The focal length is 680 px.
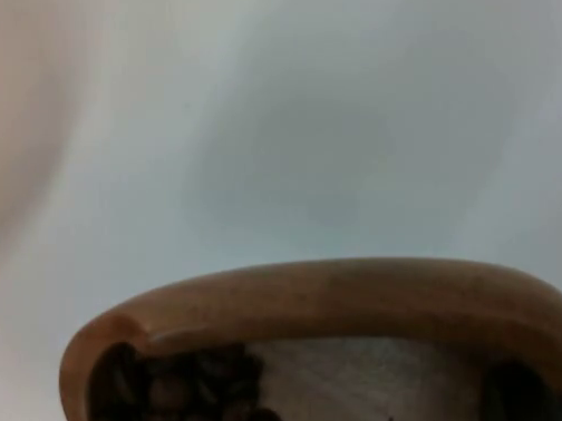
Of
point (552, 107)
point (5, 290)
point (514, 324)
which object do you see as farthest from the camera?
point (5, 290)

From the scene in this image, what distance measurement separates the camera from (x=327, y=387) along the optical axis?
0.439 feet

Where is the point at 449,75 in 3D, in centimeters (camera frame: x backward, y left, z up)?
(-23.9, -5.9, 4.8)

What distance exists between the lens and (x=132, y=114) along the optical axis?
251 mm

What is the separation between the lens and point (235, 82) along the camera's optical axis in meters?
0.25

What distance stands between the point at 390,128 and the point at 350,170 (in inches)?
0.81

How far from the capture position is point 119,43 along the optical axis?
0.25m

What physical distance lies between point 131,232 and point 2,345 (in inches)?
2.58

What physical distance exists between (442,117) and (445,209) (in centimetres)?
3.3

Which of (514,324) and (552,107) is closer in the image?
(514,324)

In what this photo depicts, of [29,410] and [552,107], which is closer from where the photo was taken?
[552,107]

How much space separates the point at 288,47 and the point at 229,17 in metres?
0.02

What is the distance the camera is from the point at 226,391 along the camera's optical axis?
13.2 cm

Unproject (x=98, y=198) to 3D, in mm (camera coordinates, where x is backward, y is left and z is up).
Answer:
(-254, 67, 4)

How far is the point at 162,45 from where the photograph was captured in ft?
0.82

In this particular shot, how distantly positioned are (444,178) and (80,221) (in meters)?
0.13

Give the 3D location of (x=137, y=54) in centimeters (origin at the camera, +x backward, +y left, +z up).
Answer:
(-25.0, 5.1, 5.6)

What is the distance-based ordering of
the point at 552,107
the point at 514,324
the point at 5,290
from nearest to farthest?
the point at 514,324 < the point at 552,107 < the point at 5,290

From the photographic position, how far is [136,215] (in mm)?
253

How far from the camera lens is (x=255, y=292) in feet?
0.39

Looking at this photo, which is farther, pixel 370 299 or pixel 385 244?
pixel 385 244

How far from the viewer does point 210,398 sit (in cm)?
13.2

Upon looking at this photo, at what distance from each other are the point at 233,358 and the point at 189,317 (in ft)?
0.05
